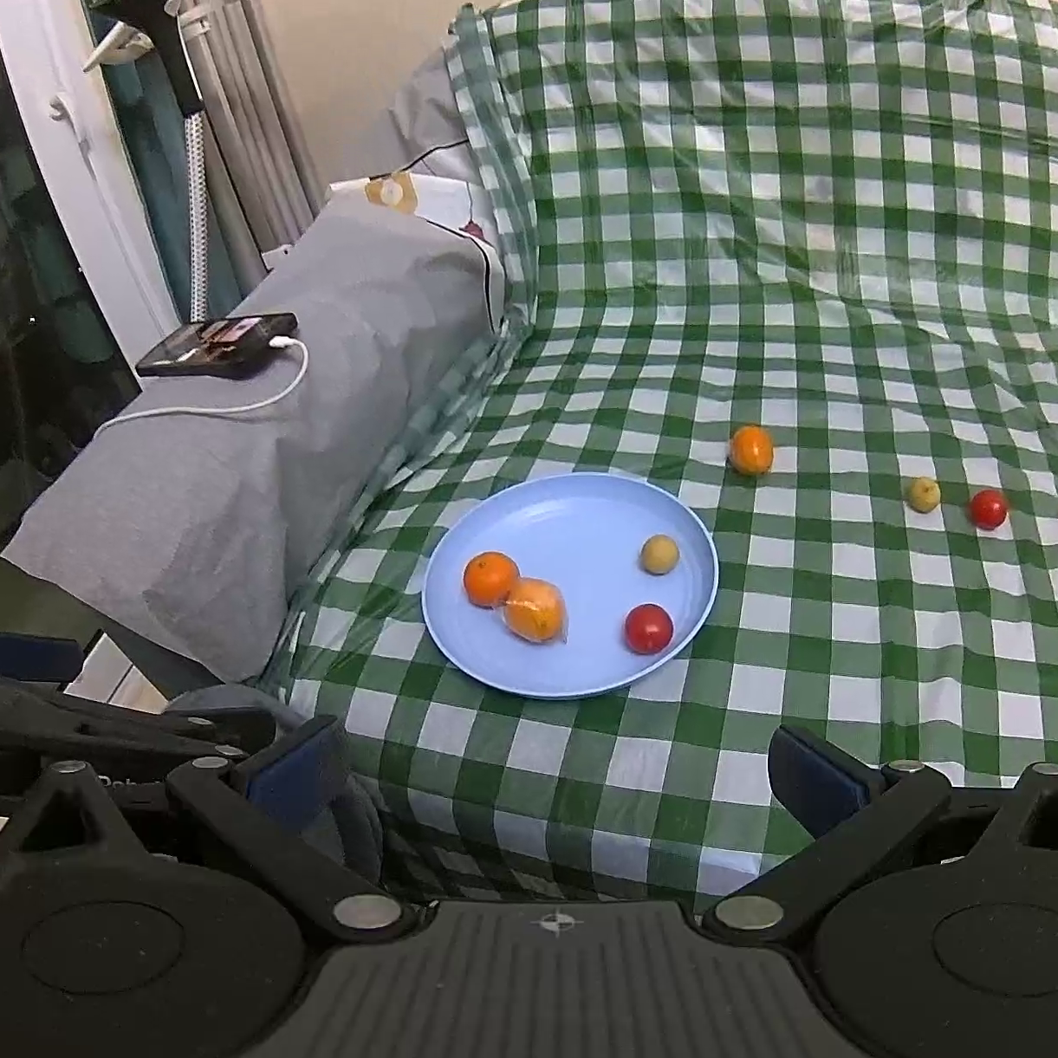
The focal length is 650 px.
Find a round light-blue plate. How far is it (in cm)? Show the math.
Position in the image: (576, 533)
Edge pixels: (424, 586), (717, 586)
Apparent size = 717 - 424 = 293 px
Actual size ≈ 19.8 cm
Distance = focal length · actual size / apparent size = 650 · 19.8 / 293 = 43.9 cm
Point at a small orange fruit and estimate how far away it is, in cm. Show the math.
Position in the image: (490, 572)
Edge pixels: (468, 598), (509, 558)
Apparent size = √((509 - 468)² + (598 - 558)²) = 57 px
Actual size ≈ 3.9 cm
Distance = focal length · actual size / apparent size = 650 · 3.9 / 57 = 44.5 cm
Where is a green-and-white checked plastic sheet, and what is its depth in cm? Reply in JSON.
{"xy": [952, 239], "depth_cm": 56.7}
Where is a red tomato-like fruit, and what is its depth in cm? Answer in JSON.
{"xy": [649, 631], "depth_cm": 39.2}
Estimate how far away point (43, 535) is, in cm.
34.0
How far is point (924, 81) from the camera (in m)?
0.470
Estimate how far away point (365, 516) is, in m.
0.528
